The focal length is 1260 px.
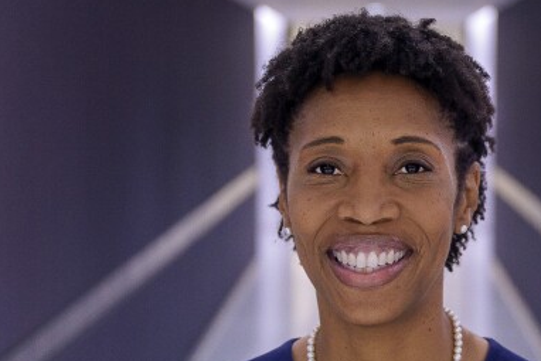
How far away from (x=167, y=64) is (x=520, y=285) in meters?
4.57

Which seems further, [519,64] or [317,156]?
[519,64]

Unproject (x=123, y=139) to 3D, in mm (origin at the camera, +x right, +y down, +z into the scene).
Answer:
(-769, -218, 6742)

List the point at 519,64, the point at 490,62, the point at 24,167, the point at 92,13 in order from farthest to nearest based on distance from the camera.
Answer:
the point at 490,62, the point at 519,64, the point at 92,13, the point at 24,167

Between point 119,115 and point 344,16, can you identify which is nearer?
point 344,16

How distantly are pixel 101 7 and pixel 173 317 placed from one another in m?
2.71

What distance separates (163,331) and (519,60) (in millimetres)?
4738

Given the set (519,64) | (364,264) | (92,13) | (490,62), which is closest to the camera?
(364,264)

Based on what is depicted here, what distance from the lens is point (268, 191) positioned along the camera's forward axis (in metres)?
16.9

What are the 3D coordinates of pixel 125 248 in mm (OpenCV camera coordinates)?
(-766, 360, 6798)

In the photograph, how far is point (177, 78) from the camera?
836cm

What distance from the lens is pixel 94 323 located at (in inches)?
240

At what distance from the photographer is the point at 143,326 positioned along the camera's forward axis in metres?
7.28

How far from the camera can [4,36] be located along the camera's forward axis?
15.4ft

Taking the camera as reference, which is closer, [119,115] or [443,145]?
[443,145]

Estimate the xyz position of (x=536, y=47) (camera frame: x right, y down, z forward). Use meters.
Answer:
(2.12, -1.06, 9.94)

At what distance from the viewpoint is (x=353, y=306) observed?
58.3 inches

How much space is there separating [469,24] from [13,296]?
1156cm

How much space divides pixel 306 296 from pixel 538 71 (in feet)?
9.62

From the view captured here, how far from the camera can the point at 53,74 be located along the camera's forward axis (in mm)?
5332

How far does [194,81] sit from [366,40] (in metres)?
7.60

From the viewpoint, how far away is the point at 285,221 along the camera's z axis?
64.4 inches

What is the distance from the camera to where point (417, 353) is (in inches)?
60.9
